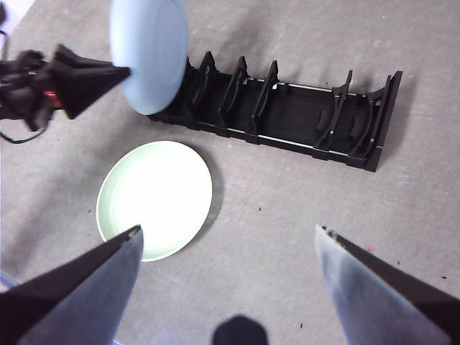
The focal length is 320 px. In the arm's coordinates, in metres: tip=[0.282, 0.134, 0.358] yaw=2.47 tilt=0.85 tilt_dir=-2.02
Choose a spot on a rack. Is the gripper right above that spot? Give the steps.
Rack: pixel (333, 123)
Spot straight below the gripper: (293, 300)
Gap right in the image ≈ 0.075 m
Gap up in the image ≈ 0.219 m
Image right, in the arm's axes = (cos(yaw), sin(yaw)) = (cos(2.47), sin(2.47)) = (-0.783, 0.622)
Image up, in the arm's axes = (-sin(yaw), cos(yaw)) = (-0.622, -0.783)
Move = gap right * image right + gap up * image up = 0.075 * (-0.783, 0.622) + 0.219 * (-0.622, -0.783) = (-0.195, -0.125) m
Target = tip + move = (0.282, 0.134) + (-0.195, -0.125) = (0.087, 0.009) m
Length of the move = sqrt((-0.195)^2 + (-0.125)^2) = 0.232 m
Lined up (within 0.02 m)? 0.232 >= 0.02, so no
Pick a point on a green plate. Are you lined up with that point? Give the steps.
Green plate: pixel (157, 188)
Spot straight below the gripper: (293, 300)
Gap right in the image ≈ -0.216 m
Gap up in the image ≈ 0.177 m
Image right, in the arm's axes = (cos(yaw), sin(yaw)) = (cos(2.47), sin(2.47)) = (-0.783, 0.622)
Image up, in the arm's axes = (-sin(yaw), cos(yaw)) = (-0.622, -0.783)
Move = gap right * image right + gap up * image up = -0.216 * (-0.783, 0.622) + 0.177 * (-0.622, -0.783) = (0.059, -0.273) m
Target = tip + move = (0.282, 0.134) + (0.059, -0.273) = (0.341, -0.139) m
Length of the move = sqrt(0.059^2 + (-0.273)^2) = 0.279 m
Lined up (within 0.02 m)? 0.279 >= 0.02, so no
